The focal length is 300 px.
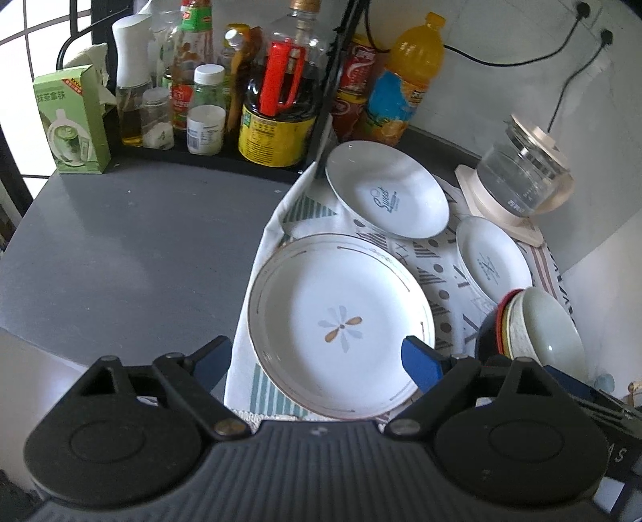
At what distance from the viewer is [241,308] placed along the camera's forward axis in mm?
301

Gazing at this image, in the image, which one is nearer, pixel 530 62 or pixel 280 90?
pixel 280 90

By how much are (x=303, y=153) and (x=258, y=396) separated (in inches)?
12.04

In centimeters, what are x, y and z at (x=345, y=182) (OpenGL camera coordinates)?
(4.3, 12.5, -43.1)

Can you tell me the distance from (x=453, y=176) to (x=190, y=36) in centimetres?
52.7

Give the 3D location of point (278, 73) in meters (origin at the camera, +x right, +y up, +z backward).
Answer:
(-0.041, 0.212, -0.277)

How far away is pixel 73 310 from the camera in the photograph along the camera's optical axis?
24.3 centimetres

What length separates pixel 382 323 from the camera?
324mm

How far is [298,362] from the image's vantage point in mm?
277

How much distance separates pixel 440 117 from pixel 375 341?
0.458 meters

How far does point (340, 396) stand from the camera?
266 millimetres

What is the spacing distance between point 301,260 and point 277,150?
15.0 cm

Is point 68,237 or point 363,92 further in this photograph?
point 363,92

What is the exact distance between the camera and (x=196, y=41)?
10.95 inches

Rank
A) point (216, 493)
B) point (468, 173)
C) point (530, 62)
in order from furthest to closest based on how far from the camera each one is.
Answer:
1. point (468, 173)
2. point (530, 62)
3. point (216, 493)

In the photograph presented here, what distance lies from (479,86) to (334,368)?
1.783 ft

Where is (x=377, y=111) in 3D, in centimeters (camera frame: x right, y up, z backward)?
(9.9, 25.1, -43.1)

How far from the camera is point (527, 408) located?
0.056 meters

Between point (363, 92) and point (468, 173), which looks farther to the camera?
point (468, 173)

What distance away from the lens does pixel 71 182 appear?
0.316 meters

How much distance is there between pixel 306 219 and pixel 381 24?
0.353 metres

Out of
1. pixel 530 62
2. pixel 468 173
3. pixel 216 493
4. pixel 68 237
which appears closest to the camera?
pixel 216 493

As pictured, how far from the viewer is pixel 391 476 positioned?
1.72 inches
